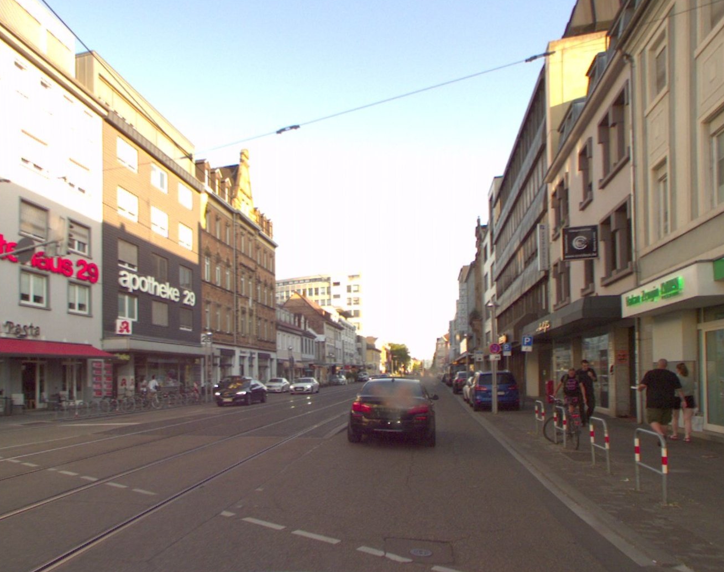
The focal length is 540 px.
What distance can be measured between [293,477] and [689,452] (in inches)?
311

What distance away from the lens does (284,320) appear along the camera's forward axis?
224ft

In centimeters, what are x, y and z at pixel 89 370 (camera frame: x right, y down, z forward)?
(-1430, 424, 2578)

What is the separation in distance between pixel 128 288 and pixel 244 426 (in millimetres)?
18809

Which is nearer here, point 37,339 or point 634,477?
point 634,477

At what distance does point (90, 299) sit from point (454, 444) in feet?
72.1

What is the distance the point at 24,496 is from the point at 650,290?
14.4 m

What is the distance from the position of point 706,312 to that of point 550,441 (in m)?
4.85

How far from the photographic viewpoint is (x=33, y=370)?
2696 centimetres

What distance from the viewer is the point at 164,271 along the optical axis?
116 feet

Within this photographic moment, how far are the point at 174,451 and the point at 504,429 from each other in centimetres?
969

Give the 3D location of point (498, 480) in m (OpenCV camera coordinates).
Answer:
(1.97, 2.87, 8.13)

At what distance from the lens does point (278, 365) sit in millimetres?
60703

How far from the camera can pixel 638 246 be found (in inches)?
696

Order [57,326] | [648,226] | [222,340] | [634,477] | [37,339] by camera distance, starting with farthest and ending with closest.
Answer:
[222,340]
[57,326]
[37,339]
[648,226]
[634,477]

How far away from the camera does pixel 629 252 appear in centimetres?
1925

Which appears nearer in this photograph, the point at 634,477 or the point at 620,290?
the point at 634,477

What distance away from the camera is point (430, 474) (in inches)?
328

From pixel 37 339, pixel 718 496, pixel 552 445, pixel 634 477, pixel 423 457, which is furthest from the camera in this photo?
pixel 37 339

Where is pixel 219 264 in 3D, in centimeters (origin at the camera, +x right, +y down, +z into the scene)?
(-1254, -180, 4561)

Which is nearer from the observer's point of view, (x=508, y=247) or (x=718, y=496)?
(x=718, y=496)

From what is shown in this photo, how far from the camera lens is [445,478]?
8006mm

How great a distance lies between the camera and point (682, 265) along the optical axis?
14.8m
